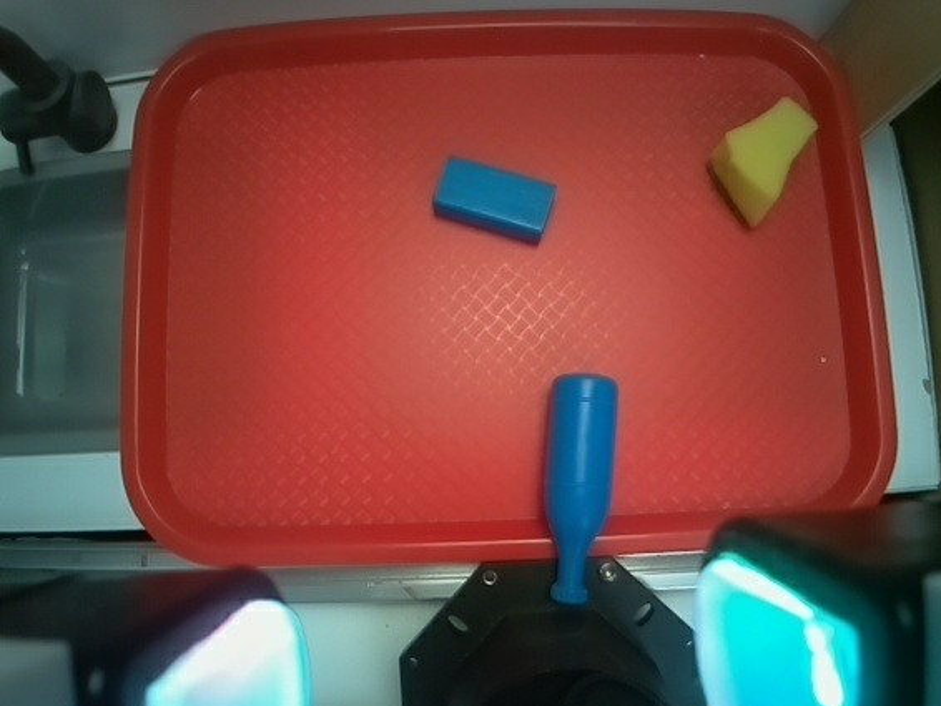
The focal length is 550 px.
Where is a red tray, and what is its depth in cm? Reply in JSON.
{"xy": [333, 480], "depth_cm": 28.6}
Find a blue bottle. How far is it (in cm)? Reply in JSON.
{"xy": [579, 474], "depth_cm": 26.5}
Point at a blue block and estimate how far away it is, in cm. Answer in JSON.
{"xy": [496, 198], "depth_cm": 28.9}
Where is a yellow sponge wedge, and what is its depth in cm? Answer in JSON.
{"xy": [765, 156], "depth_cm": 28.1}
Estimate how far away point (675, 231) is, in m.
0.300
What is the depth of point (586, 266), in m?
0.298
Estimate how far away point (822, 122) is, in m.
0.300
